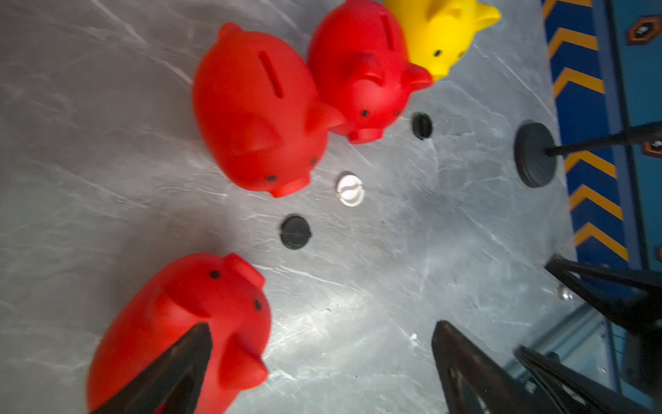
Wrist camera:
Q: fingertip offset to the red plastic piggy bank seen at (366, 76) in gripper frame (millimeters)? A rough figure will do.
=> right by 34mm, up by 89mm, forward by 142mm
